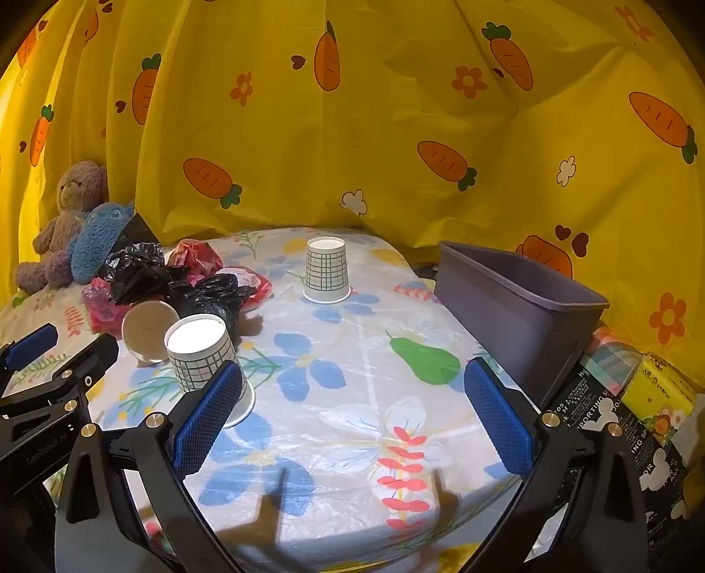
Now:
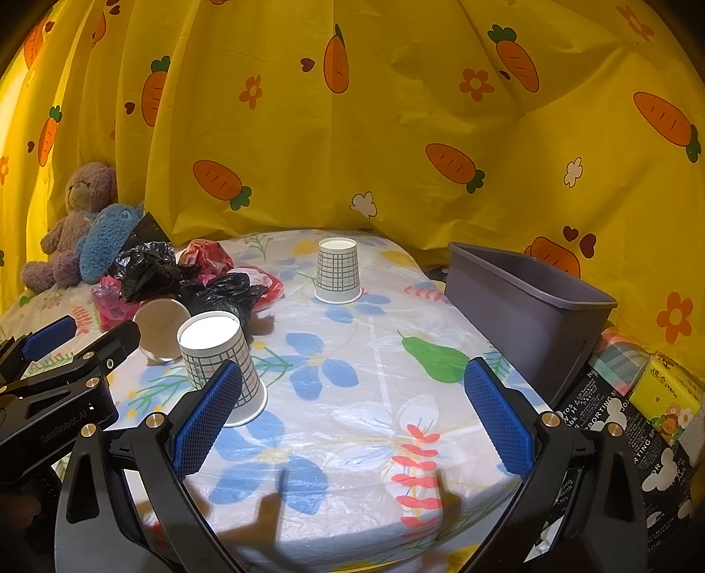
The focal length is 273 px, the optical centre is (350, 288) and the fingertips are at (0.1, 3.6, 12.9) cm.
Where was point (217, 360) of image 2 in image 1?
[204, 363]
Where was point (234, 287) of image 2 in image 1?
[222, 288]
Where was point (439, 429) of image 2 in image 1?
[426, 431]
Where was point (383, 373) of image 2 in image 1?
[371, 375]
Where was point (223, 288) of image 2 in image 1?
[211, 289]
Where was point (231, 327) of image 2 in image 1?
[217, 331]
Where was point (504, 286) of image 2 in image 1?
[494, 286]
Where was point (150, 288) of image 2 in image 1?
[140, 289]
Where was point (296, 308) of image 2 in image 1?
[285, 307]
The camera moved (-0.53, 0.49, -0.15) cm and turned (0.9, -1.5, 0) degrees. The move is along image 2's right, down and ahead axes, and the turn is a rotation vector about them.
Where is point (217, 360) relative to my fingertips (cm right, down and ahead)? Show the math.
Match in image 1: (204, 363)
Lens distortion: too large to triangulate
Depth ~ 16.7 cm
Right of the camera ~ -9.1 cm
Down from the camera ~ 4.9 cm
From the fingertips = (right, down, depth) - fingertips = (-9.1, 4.9, 16.7) - (0.1, 3.6, 12.9) = (-9.2, 1.3, 3.8) cm
Between the fingers? no
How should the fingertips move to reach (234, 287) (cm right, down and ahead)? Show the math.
Match in image 1: (222, 288)
Lens distortion: small
Corrected for the turn = (222, 288) rotated by (-0.9, 1.5, 0) degrees = (231, 292)
Parallax in y = 292 - 287 = 5 px, too small to triangulate
Depth ~ 28.1 cm
Right of the camera ~ -12.7 cm
Down from the camera ~ -0.2 cm
From the fingertips = (right, down, depth) - fingertips = (-12.7, -0.2, 28.1) - (0.1, 3.6, 12.9) = (-12.8, -3.8, 15.2) cm
Between the fingers? no
